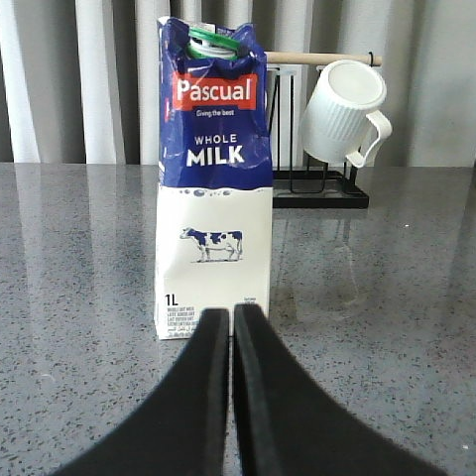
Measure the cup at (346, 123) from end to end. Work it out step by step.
Real span ≈ 11.7 cm
Edges: (330, 162), (371, 68)
Apparent span = √((371 - 330)² + (162 - 68)²) = 103 px
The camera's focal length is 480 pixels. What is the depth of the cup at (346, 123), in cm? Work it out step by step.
Distance = focal length · real span / apparent span = 480 · 11.7 / 103 = 54.5 cm
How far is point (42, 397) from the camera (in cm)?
28.1
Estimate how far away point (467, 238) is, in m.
0.524
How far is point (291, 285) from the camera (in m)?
0.411
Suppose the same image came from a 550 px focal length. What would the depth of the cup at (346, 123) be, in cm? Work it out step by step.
Distance = focal length · real span / apparent span = 550 · 11.7 / 103 = 62.5 cm
